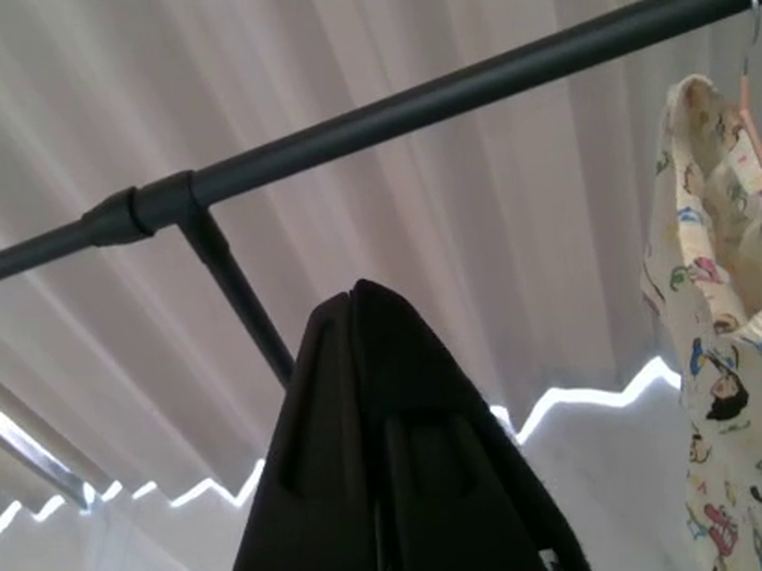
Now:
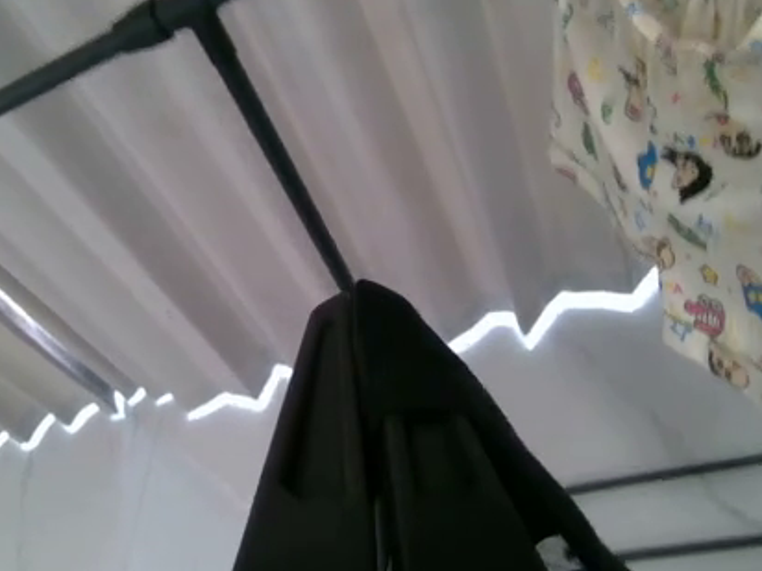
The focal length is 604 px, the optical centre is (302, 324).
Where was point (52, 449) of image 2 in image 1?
[18, 537]
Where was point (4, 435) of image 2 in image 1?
out of view
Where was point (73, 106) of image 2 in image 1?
[46, 205]
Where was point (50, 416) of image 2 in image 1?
[17, 503]
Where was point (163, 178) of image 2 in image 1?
[141, 276]
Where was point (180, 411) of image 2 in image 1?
[156, 498]
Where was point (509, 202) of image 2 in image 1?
[500, 304]
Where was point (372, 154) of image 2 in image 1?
[359, 257]
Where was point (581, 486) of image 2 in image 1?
out of view
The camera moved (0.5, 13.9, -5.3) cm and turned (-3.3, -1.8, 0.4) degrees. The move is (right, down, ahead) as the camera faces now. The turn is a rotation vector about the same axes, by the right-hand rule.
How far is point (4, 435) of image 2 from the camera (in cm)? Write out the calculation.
Same point in image 1: out of view, so can't triangulate
Depth ≈ 209.1 cm
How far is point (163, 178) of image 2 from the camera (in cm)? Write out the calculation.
Same point in image 1: (141, 276)
Lens distortion: small
Without the rotation = (141, 276) rotated by (3.3, 1.8, -0.4) degrees = (160, 242)
Parallax in y = 242 - 178 = 64 px
Pixels from centre = 242 - 324 = -82 px
Depth = (focal length · move down - pixels from centre · move ahead) / parallax = (604 · 13.9 - (-82) · (-5.3)) / 64 = (8395.6 - 434.6) / 64 = 7961 / 64 = 124.4 cm
